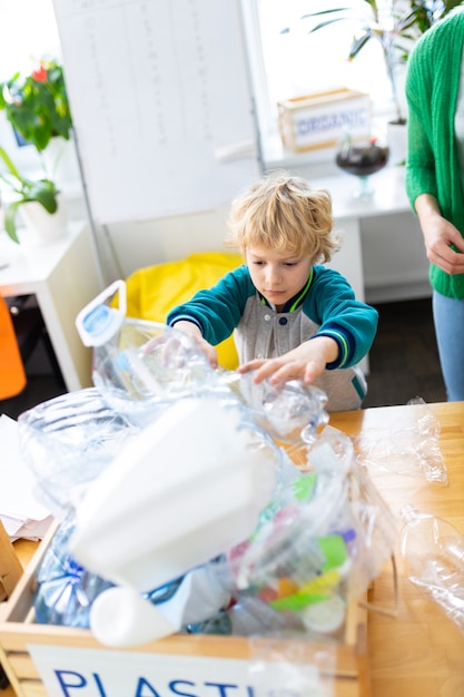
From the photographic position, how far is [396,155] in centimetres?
229

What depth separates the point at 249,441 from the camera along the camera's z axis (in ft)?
1.98

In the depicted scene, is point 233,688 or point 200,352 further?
point 200,352

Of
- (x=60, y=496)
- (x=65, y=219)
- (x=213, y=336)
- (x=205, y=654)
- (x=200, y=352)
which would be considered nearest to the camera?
(x=205, y=654)

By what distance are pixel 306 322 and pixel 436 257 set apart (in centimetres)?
24

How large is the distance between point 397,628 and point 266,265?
57 cm

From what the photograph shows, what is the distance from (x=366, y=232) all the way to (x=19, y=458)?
1948 millimetres

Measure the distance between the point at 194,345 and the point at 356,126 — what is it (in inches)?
67.2

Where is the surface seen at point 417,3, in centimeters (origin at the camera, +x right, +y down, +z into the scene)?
(56, -103, 191)

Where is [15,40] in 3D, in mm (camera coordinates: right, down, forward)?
(-857, -1214, 2514)

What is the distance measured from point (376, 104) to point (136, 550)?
8.38 feet

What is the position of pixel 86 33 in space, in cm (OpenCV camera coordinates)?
(-45, -96, 195)

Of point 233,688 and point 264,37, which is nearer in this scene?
point 233,688

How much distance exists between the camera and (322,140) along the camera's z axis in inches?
90.7

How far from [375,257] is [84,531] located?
7.72 ft

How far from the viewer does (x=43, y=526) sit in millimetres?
918

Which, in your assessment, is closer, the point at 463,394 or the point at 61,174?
the point at 463,394

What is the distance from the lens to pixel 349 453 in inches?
26.6

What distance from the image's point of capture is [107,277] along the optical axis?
2.56 meters

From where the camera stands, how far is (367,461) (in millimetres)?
956

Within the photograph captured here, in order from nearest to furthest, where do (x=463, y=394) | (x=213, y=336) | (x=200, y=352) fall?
(x=200, y=352), (x=213, y=336), (x=463, y=394)

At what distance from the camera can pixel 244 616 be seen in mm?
613

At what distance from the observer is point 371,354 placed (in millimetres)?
2523
